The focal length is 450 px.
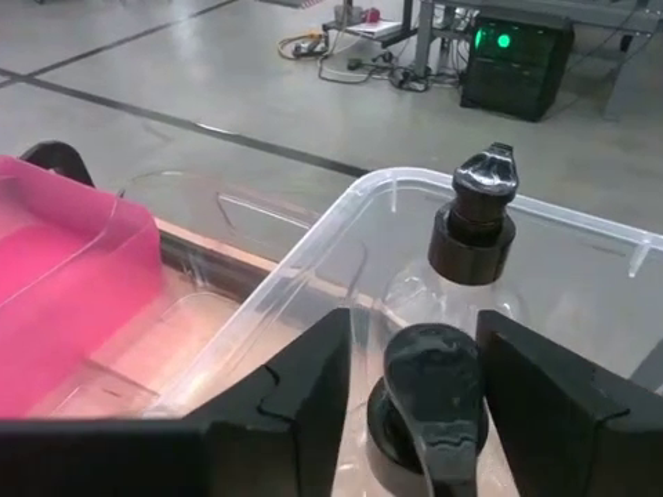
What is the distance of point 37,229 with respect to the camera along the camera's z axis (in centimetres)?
43.1

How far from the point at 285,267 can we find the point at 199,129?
2.466 metres

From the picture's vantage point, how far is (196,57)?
327.0 centimetres

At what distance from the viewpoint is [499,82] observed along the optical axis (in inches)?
100.89

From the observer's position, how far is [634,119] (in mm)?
2529

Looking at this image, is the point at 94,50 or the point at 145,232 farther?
the point at 94,50

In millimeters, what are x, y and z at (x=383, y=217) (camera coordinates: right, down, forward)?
(27, -16, 230)

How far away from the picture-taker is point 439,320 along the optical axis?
185mm

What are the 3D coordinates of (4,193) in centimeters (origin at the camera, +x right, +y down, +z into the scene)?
(-28.6, -4.8, 41.8)

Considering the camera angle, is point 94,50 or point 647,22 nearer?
point 647,22

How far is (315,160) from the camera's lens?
86.61 inches

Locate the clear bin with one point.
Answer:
[593, 262]

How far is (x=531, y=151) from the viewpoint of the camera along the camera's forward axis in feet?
7.547

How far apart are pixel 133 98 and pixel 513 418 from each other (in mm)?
3085

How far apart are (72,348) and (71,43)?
153.61 inches

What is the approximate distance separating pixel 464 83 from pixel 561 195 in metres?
1.063

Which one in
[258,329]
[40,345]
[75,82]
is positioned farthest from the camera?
[75,82]

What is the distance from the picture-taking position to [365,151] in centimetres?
229.3
